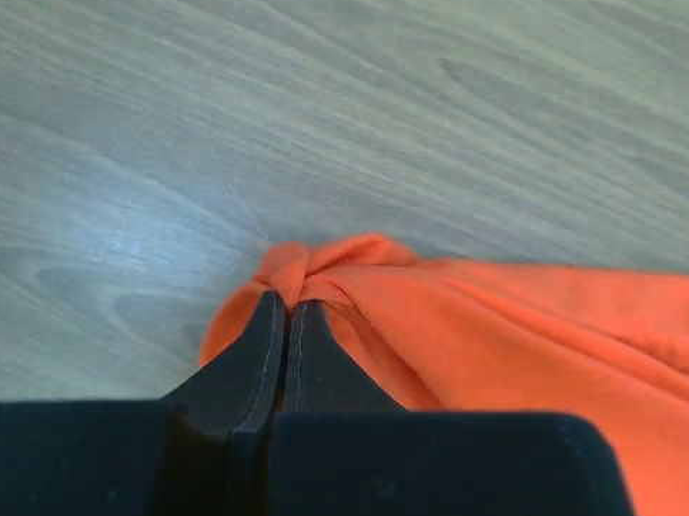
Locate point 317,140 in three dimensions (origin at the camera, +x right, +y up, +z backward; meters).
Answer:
(-0.013, 0.057, -0.268)

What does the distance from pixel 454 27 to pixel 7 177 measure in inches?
8.95

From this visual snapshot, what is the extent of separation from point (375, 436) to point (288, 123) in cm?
24.6

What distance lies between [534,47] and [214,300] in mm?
208

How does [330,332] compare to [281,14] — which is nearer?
[330,332]

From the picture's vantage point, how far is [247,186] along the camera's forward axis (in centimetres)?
26.1

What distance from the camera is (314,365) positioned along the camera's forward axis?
0.094 meters

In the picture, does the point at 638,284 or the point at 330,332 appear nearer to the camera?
the point at 330,332

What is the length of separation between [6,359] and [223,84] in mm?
158

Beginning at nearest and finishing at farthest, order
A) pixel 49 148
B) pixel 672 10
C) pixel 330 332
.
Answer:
pixel 330 332
pixel 49 148
pixel 672 10

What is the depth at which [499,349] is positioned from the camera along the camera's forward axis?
252 millimetres

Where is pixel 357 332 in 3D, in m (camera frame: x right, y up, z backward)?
(0.005, -0.032, -0.244)

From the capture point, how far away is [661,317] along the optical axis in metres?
0.278

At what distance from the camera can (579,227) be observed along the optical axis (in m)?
0.291

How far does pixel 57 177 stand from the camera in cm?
24.5

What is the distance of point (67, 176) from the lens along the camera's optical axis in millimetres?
246

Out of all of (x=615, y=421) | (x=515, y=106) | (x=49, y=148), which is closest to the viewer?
(x=49, y=148)

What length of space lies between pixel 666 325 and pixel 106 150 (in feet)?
0.915

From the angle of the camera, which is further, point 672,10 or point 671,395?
point 672,10

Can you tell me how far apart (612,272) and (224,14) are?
0.748ft

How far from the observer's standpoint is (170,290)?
25.2 cm

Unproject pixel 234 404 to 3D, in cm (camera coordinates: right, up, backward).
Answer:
(-1.5, -2.0, -7.7)

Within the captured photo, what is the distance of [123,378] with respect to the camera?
24.6 centimetres
